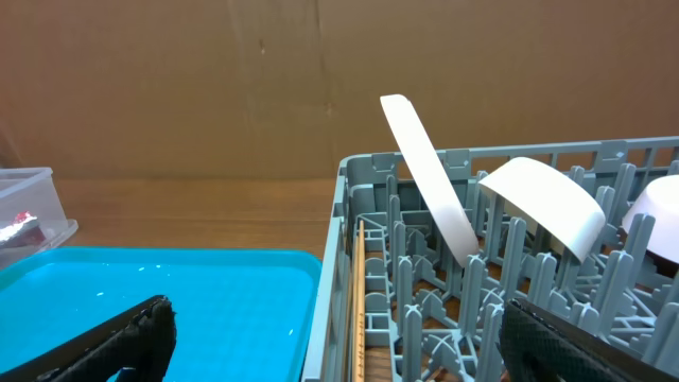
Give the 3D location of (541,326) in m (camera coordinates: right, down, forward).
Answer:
(0.046, 0.031, 0.077)

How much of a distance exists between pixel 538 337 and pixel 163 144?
2.458ft

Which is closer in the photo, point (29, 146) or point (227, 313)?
point (227, 313)

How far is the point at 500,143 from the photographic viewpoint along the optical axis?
580 millimetres

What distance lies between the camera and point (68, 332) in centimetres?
34.4

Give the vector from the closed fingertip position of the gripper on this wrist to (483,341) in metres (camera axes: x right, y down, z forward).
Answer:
(0.099, 0.067, 0.135)

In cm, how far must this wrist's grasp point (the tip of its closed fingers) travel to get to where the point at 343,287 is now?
19.1

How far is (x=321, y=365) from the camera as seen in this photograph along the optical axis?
0.18m

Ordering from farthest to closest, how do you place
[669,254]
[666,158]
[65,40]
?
[65,40] → [666,158] → [669,254]

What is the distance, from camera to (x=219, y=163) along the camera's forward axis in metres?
0.69

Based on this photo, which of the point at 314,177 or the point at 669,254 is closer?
the point at 669,254

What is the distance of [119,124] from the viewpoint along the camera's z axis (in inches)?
27.52

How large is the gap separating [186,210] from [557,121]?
0.62 metres

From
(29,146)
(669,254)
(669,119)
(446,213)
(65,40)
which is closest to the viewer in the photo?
(446,213)

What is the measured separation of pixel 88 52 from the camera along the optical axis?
25.30 inches

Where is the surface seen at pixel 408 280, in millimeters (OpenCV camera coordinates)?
(55, 69, 259)

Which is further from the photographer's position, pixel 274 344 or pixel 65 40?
pixel 65 40

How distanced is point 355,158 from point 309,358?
0.30 meters

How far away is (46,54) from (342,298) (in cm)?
77.3

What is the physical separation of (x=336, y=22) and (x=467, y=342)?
482 mm

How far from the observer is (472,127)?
0.58 metres

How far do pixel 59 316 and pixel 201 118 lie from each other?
40.2 cm

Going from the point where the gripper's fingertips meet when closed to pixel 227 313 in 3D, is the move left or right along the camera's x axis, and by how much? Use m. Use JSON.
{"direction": "left", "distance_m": 0.112}

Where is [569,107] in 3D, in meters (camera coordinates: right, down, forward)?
(0.367, -0.129, 0.538)

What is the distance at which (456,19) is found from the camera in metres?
0.51

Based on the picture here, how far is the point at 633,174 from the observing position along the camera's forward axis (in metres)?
0.42

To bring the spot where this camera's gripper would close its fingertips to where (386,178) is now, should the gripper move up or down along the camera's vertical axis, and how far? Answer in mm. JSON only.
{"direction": "up", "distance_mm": 49}
